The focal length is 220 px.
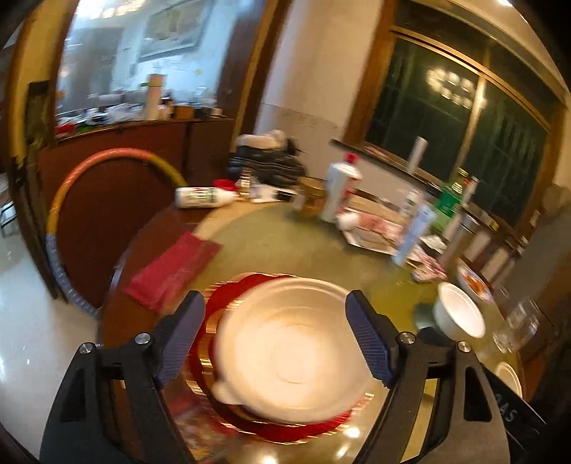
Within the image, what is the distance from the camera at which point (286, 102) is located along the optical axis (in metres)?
1.673

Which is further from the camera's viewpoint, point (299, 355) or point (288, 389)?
point (299, 355)

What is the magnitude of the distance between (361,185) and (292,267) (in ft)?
4.830

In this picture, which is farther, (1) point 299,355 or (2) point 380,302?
(2) point 380,302

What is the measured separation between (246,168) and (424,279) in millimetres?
580

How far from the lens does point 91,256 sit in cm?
82.0

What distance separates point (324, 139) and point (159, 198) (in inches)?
51.78

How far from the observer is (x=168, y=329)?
0.254ft

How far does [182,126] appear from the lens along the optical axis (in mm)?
1090

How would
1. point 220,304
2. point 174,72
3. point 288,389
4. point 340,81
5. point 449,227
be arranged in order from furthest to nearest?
point 340,81 → point 174,72 → point 449,227 → point 220,304 → point 288,389

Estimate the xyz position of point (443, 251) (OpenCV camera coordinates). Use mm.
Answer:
(520, 55, 532)

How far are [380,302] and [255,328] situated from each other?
28.0 centimetres

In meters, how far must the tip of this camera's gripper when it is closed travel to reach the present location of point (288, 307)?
0.101

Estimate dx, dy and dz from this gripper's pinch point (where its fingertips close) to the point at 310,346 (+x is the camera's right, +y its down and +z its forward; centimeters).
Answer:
(3.7, 8.1, 7.4)

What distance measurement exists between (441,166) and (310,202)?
1616mm

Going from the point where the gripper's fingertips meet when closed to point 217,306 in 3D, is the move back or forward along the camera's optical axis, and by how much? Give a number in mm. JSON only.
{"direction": "forward", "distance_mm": 92}

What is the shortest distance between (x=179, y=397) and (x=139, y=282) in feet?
0.598

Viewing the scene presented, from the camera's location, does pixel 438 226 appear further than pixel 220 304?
Yes

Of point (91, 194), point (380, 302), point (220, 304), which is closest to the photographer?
point (220, 304)

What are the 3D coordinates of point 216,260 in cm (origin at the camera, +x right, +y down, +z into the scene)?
(-10.2, 4.6, 37.2)

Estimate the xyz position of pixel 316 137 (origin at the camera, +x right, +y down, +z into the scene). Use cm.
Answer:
(34.4, -79.6, 168.3)

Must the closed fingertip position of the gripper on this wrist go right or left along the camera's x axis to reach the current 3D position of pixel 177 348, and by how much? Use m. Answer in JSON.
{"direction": "left", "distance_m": 0.040}

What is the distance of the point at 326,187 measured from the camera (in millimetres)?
541

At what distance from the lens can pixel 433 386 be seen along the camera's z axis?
0.222 meters

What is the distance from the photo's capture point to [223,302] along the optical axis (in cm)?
22.9

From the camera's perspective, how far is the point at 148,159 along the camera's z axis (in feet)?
3.064

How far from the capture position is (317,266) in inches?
17.35
